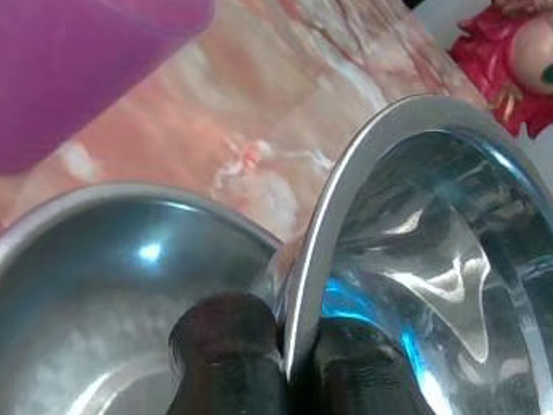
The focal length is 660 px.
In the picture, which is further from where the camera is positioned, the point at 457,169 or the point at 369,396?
the point at 457,169

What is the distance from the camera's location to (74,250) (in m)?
0.183

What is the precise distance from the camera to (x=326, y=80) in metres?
0.485

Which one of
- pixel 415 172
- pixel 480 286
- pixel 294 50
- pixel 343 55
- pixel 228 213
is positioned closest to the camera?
pixel 415 172

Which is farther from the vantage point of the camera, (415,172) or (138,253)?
(138,253)

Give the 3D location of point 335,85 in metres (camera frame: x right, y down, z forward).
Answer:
(0.043, -0.090, 0.496)

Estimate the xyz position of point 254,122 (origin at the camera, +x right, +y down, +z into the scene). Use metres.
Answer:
(-0.013, -0.046, 0.361)

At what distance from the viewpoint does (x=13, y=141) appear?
0.626 feet

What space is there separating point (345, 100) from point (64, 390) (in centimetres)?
36.9

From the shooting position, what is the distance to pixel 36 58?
16.2 centimetres

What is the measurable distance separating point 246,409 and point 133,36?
119 mm

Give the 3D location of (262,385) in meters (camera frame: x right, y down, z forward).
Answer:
(-0.002, 0.020, 0.070)

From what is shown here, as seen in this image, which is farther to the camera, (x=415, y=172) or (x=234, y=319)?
(x=415, y=172)

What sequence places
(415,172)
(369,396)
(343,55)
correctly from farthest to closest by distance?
(343,55) → (415,172) → (369,396)

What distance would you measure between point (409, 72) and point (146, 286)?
21.37 inches

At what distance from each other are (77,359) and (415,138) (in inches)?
4.34

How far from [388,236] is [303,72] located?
30.5cm

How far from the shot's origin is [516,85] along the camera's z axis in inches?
53.17

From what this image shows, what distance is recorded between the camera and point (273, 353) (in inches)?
3.10

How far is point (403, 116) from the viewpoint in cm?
12.5

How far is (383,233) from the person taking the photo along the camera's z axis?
17.2 cm

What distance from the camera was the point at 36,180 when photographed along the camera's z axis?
0.217 metres

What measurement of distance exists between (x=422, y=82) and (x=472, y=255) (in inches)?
21.79
